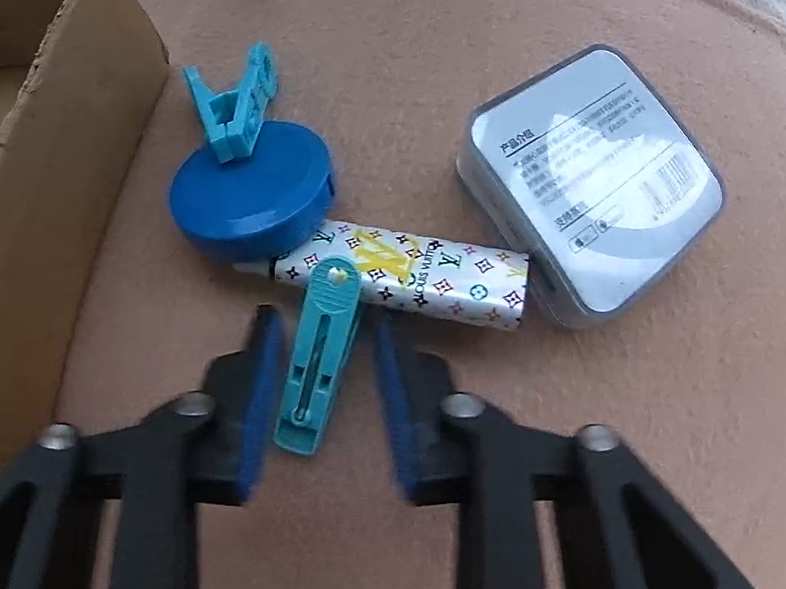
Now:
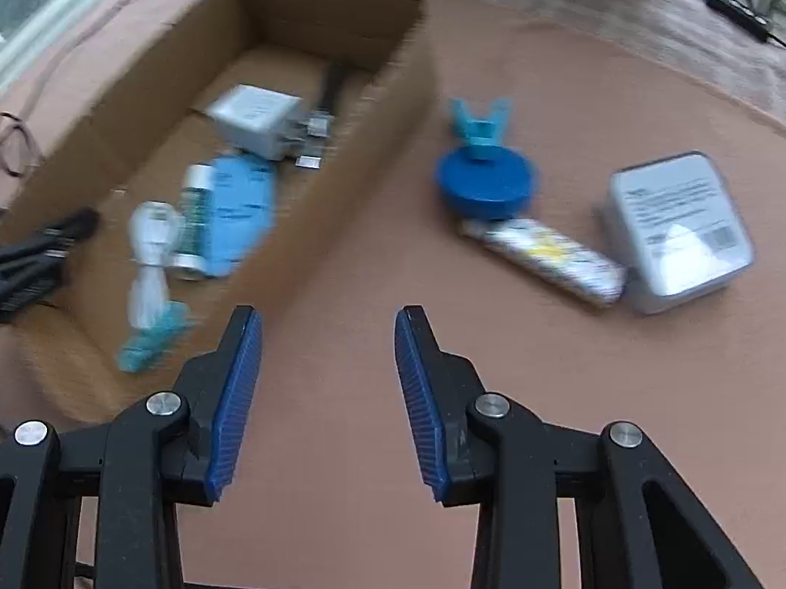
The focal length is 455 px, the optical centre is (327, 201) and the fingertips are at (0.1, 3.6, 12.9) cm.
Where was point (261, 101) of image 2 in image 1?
out of view
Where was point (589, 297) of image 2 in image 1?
[476, 320]
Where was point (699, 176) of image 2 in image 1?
[611, 85]
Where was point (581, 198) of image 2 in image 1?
[425, 168]
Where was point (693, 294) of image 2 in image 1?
[650, 284]
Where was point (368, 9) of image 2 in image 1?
out of view
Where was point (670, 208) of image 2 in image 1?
[580, 153]
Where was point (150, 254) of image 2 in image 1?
out of view
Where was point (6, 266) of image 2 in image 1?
out of view
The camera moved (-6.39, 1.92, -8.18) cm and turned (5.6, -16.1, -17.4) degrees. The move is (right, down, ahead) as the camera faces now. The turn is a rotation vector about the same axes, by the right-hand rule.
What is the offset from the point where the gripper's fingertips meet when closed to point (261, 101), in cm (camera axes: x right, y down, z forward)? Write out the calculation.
Same point in image 1: out of view, so can't triangulate
Depth ≈ 25.7 cm
Right of the camera ≈ -3.8 cm
Down from the camera ≈ -5.8 cm
Offset = (right, down, depth) - fingertips = (-3.8, -5.8, 25.7) - (0.1, 3.6, 12.9) = (-3.9, -9.4, 12.8) cm
Would the fingertips close on that exact spot? no
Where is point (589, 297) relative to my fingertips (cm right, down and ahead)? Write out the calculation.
Same point in image 1: (476, 320)
Lens distortion: noticeable, but triangulation still works here
Corrected for the turn = (476, 320) rotated by (-5.6, 16.1, 17.4) degrees = (583, 457)
Shift in y = 457 - 297 = 160 px
Pixels from centre = 457 - 201 = 256 px
Depth = (focal length × move down - pixels from centre × move ahead) / shift = (455 × 1.92 - 256 × (-8.18)) / 160 = (873.6 - (-2094.08)) / 160 = 2967.68 / 160 = 18.5 cm
Right of the camera ≈ 12.4 cm
Down from the camera ≈ 4.5 cm
Offset = (right, down, depth) - fingertips = (12.4, 4.5, 18.5) - (0.1, 3.6, 12.9) = (12.3, 0.9, 5.6) cm
Would the fingertips close on that exact spot? no
